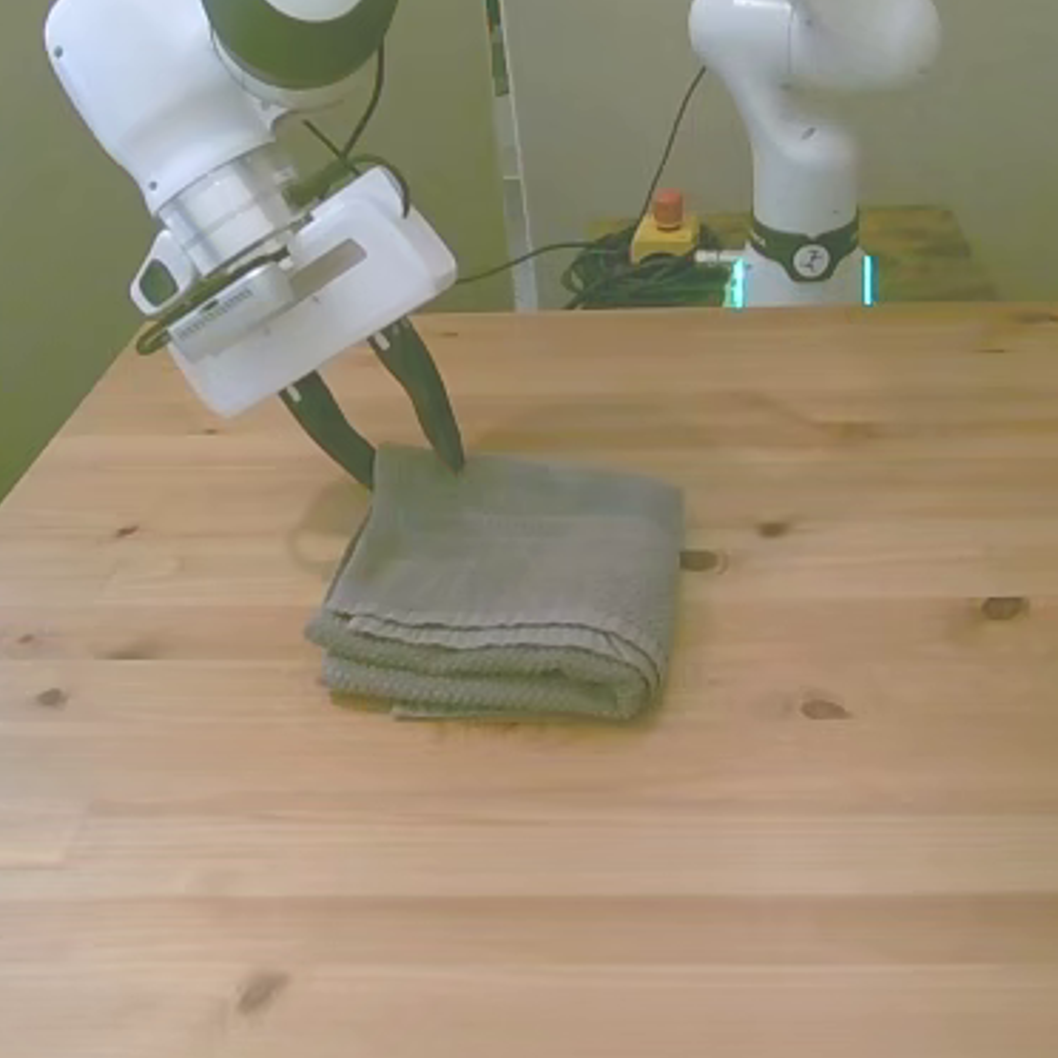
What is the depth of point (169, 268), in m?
0.67
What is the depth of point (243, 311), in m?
0.69
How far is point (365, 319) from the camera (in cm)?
66.2
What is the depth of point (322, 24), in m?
0.57
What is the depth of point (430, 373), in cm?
69.0
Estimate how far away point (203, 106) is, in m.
0.63
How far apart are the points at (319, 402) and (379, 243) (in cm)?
13.5
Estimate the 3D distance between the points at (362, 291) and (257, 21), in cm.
15.9
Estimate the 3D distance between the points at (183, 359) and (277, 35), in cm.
23.7
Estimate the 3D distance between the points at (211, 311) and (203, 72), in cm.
14.3
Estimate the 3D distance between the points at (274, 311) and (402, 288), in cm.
9.1
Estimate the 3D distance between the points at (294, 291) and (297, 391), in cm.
7.0
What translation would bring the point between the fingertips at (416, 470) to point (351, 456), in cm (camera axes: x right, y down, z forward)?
-4.3, -0.9, 0.3
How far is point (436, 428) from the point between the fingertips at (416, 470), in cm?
4.7
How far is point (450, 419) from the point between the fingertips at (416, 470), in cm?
4.8
